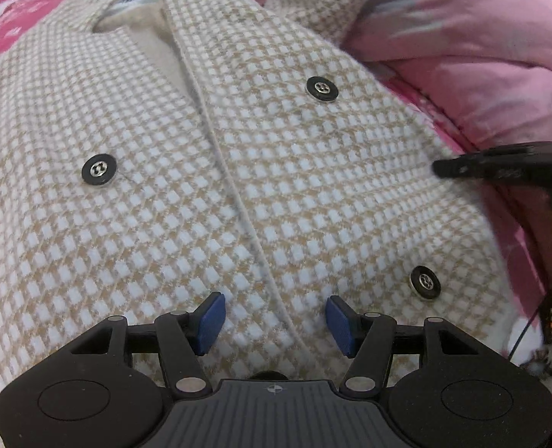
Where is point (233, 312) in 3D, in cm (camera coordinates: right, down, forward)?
(-2.2, 4.6, 14.2)

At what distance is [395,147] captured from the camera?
215 millimetres

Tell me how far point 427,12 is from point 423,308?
31.6cm

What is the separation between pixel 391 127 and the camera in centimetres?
21.5

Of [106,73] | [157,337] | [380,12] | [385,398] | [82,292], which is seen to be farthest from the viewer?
[380,12]

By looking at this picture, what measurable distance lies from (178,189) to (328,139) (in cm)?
11.0

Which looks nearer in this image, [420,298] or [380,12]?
[420,298]

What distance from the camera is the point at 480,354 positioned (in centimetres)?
6.1

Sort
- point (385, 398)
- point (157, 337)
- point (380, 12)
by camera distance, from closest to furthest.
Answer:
point (385, 398)
point (157, 337)
point (380, 12)

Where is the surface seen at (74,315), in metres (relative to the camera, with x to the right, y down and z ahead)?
(-0.101, 0.045, 0.110)

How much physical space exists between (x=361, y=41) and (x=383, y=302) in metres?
0.322

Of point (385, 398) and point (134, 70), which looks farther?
point (134, 70)

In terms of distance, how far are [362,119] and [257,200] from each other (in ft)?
0.378

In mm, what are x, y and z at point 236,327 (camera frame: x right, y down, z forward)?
(-21, 54, 139)

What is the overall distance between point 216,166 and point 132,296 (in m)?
0.094

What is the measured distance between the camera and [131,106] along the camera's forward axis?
0.603ft

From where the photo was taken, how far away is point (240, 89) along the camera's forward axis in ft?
0.651

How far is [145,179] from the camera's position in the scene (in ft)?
0.529

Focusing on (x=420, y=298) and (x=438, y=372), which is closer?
(x=438, y=372)

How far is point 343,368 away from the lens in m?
0.138

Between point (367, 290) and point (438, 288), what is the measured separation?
56 mm

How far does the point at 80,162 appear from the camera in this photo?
155 mm

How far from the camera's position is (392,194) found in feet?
0.653
